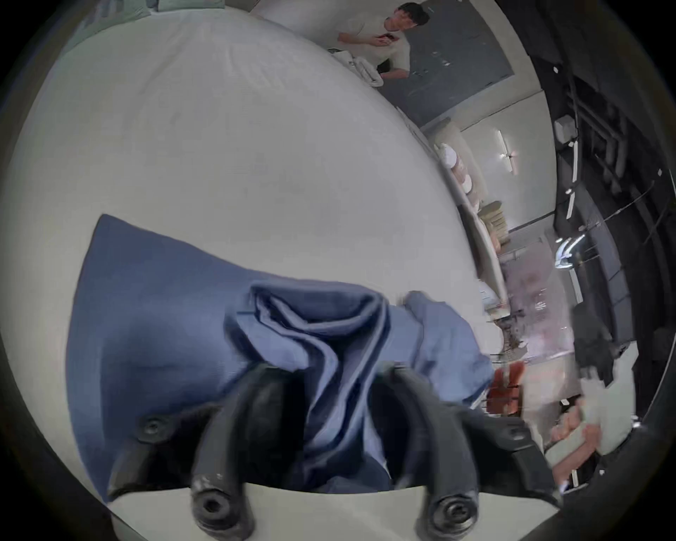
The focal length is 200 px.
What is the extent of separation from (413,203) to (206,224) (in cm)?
34.9

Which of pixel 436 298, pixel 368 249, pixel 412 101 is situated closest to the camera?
pixel 368 249

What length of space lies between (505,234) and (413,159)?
557.0 cm

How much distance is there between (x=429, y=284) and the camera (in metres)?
0.285

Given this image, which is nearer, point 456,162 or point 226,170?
point 226,170

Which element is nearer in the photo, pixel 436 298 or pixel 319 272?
pixel 319 272

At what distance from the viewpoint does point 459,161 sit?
2.255 meters

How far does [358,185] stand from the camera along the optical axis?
22.6 cm

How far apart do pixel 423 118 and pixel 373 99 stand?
2.458 m

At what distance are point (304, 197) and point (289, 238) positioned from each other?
0.043 m

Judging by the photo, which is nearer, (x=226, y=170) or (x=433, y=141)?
(x=226, y=170)

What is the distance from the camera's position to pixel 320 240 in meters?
0.157

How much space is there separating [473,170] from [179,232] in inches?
149.12

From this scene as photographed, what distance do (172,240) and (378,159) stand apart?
327 millimetres

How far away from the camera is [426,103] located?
1926 mm

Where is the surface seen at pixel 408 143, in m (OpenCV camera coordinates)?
(0.252, -0.455, 0.599)

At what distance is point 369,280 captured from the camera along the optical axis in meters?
0.186

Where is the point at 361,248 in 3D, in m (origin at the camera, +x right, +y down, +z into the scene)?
(0.022, -0.021, 0.191)

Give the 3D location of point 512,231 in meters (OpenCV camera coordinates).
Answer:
(4.740, -1.066, 4.053)

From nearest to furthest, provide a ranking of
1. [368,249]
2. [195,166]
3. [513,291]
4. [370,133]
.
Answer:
[195,166] → [368,249] → [370,133] → [513,291]

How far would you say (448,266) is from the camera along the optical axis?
0.389 meters

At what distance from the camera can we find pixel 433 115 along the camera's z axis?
81.55 inches

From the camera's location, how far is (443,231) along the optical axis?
1.512ft
